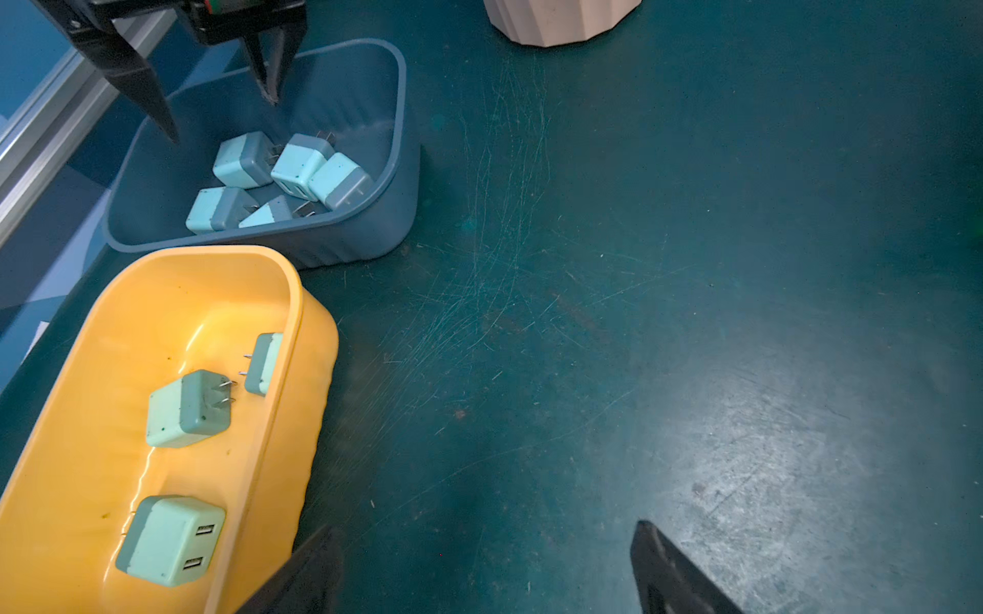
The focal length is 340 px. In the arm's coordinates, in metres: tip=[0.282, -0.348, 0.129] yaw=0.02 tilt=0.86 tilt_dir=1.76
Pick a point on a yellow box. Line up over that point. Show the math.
Yellow box: pixel (314, 372)
Going straight down, the gripper lands at: (525, 494)
Gap right in the image: about -0.124 m
Gap up in the image: about 0.065 m
Image right, in the arm's axes = (cos(yaw), sin(yaw)) = (cos(0.02), sin(0.02)) = (1.000, 0.020)
Image up, in the arm's axes = (-sin(yaw), cos(yaw)) = (-0.020, 1.000)
Move = gap right * image right + gap up * image up = -0.124 * (1.000, 0.020) + 0.065 * (-0.020, 1.000) = (-0.125, 0.063) m
Target = tip + move = (0.282, -0.348) + (-0.125, 0.063) = (0.157, -0.285) m
Length of the move = sqrt((-0.125)^2 + 0.063^2) = 0.140 m
Lined up to begin with (within 0.02 m)? 0.140 >= 0.02, so no
